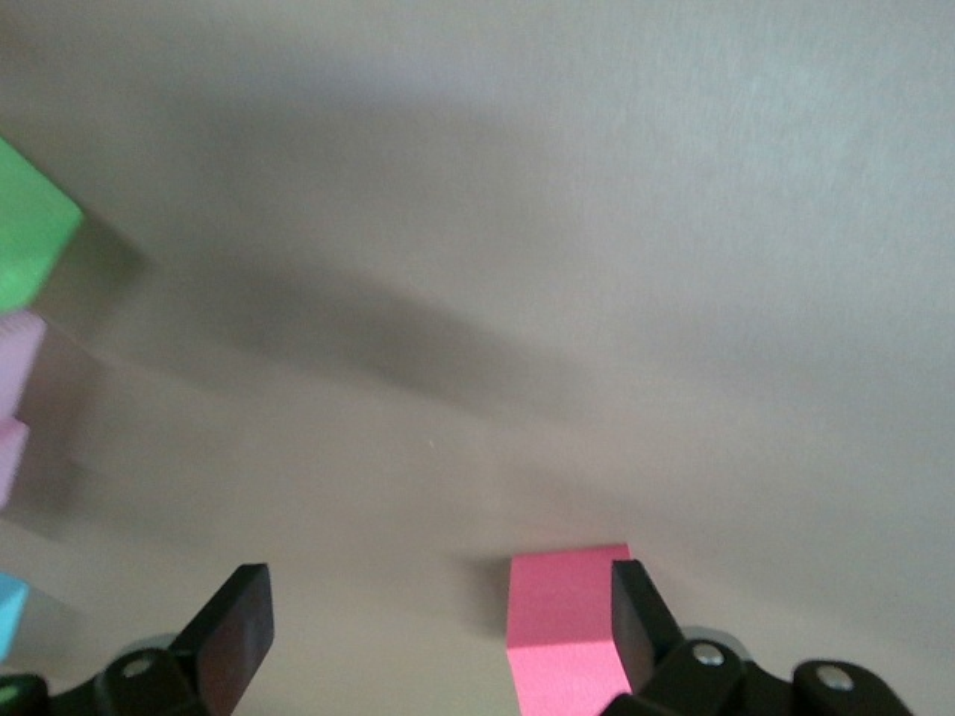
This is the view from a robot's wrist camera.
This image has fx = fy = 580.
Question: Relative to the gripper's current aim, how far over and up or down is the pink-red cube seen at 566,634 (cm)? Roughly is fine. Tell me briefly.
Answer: I'd say 5 centimeters to the right and 7 centimeters down.

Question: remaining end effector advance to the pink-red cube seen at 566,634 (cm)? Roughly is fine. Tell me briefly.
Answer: Around 7 centimeters forward.

